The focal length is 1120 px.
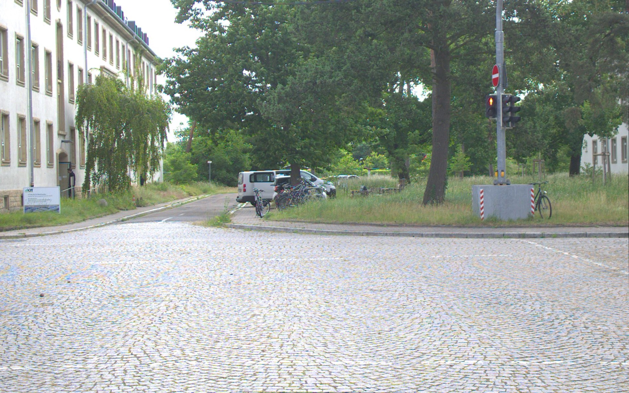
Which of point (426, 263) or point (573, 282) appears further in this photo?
point (426, 263)

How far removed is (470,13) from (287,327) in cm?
2362

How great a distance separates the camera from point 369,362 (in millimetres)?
9026

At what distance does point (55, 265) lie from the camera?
19.3 meters

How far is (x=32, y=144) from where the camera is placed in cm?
4926

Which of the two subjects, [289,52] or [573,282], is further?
[289,52]

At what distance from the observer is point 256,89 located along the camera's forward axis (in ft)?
159

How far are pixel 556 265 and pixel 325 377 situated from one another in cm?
1043

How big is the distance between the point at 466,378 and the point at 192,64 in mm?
42138

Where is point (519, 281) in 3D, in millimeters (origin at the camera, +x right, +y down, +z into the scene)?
(2866, 1227, 15506)

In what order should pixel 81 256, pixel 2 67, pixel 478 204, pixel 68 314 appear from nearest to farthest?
pixel 68 314 → pixel 81 256 → pixel 478 204 → pixel 2 67

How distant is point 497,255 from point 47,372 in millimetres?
12282

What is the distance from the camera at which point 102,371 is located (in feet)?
28.4

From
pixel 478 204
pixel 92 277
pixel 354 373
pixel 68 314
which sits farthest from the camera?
pixel 478 204

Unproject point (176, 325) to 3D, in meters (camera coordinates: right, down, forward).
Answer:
(-1.35, 1.31, 11.16)

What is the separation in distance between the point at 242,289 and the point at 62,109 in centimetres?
4231

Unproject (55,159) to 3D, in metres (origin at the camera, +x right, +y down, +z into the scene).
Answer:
(-12.20, -1.56, 53.25)

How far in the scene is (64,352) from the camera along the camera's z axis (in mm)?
9712

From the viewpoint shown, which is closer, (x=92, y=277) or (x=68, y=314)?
(x=68, y=314)

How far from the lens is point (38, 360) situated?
939 cm

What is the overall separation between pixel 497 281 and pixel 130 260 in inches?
282

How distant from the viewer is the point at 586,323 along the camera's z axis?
11213mm

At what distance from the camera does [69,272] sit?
17.9m
